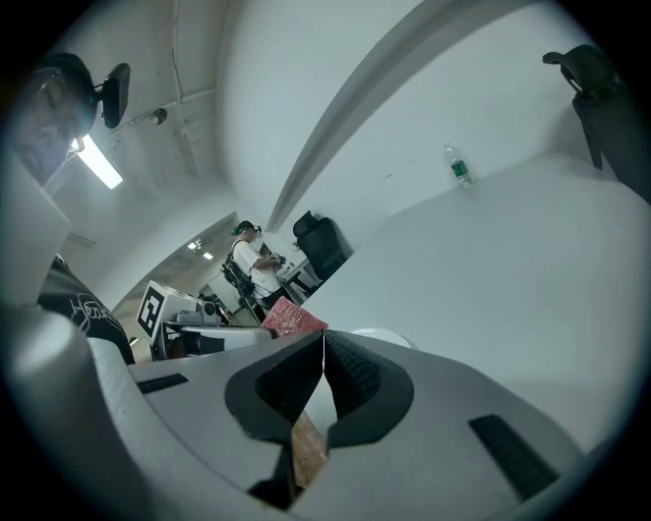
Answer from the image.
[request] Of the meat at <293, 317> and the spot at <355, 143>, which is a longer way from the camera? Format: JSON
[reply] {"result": "spot at <355, 143>"}
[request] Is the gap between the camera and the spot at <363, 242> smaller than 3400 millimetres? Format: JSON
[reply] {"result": true}
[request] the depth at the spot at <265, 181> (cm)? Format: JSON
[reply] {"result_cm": 154.2}
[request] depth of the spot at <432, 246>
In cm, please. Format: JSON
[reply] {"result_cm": 38.2}
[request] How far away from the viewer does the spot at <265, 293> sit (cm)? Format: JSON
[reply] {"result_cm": 146.9}
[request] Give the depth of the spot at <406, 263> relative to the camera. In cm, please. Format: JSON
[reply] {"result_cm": 40.8}
